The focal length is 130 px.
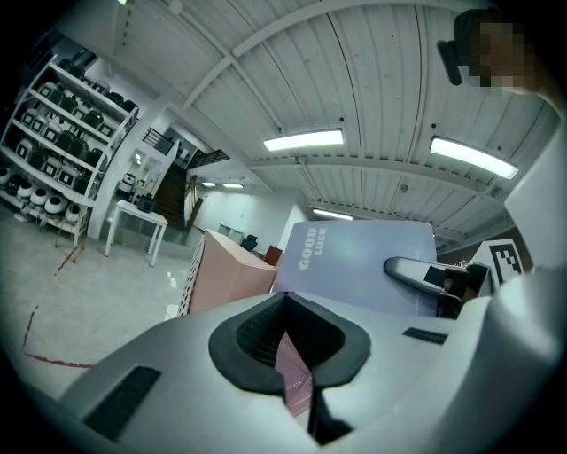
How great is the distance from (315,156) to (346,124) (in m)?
0.912

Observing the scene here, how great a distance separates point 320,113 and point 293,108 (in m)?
0.378

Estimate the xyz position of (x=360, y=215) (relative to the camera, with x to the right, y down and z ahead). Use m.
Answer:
(2.146, -0.310, 3.479)

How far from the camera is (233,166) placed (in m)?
3.877

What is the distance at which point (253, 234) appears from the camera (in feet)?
13.161

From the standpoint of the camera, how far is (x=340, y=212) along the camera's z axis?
3743 mm

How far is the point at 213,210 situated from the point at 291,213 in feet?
11.425

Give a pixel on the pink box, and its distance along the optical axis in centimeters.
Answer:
[226,270], 15.3 centimeters

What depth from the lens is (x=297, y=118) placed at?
1.646m

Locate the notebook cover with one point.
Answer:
(354, 262)

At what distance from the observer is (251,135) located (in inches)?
91.10

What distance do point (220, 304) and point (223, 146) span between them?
10.902 feet

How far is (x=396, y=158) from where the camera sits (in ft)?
5.066

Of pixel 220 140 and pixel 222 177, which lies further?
pixel 222 177

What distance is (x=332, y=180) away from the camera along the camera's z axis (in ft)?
9.344

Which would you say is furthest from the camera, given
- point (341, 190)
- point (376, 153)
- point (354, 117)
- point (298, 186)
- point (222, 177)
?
point (222, 177)

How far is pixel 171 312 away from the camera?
0.316 metres

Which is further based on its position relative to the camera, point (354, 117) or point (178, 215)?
point (178, 215)

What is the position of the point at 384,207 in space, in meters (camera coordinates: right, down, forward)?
(2.525, -0.502, 2.909)
